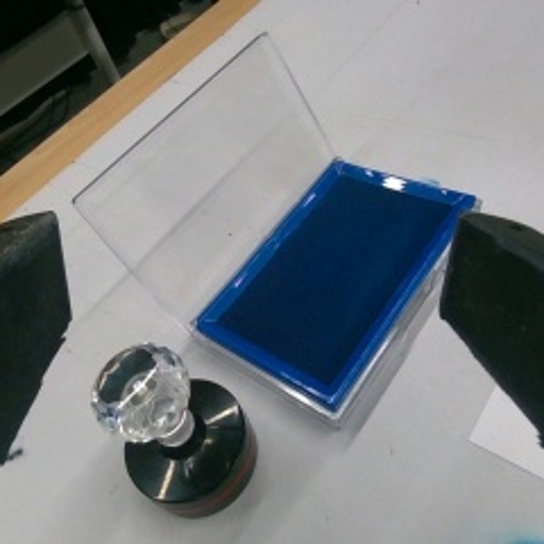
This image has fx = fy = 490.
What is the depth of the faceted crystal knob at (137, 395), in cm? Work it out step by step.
Physical size ≈ 3.3 cm
Edges: (91, 395), (189, 395)
Size in pixels = 189 − 91 = 98 px
Distance = focal length × physical size ÷ size in pixels = 490 × 3.3 ÷ 98 = 16.5 cm
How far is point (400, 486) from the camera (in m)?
0.188
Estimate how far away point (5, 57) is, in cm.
158.1
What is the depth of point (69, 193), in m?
0.381
